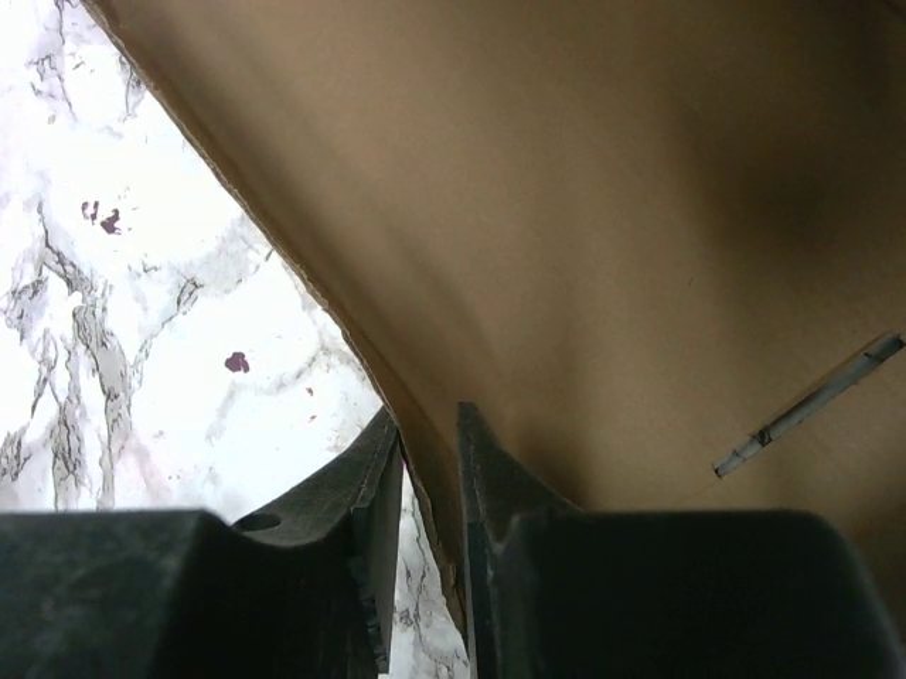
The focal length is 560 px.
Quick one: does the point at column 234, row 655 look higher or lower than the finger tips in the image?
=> lower
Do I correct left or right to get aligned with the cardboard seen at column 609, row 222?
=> right
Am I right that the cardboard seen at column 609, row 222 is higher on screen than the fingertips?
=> yes
